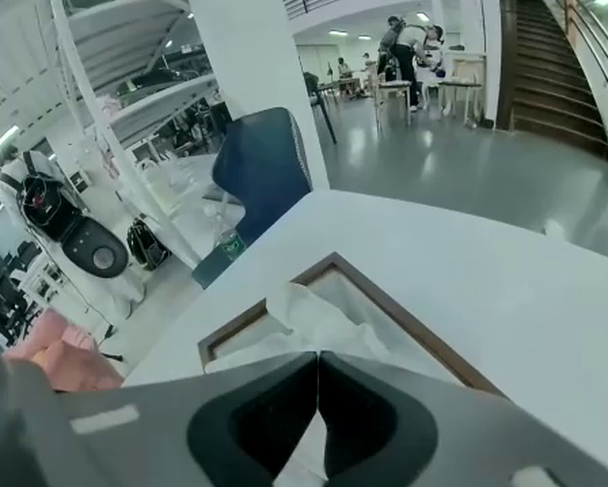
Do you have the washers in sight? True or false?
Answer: false
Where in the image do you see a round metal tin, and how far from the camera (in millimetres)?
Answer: I can't see the round metal tin here.
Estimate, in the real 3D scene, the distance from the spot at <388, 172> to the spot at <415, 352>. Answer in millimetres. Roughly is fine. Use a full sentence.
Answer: The straight-line distance between the spot at <388, 172> and the spot at <415, 352> is 1379 mm.
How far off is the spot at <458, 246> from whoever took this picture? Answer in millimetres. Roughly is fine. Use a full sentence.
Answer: The depth of the spot at <458, 246> is 215 mm.
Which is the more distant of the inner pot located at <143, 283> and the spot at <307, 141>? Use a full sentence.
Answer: No inner pot in view, so I can't say.
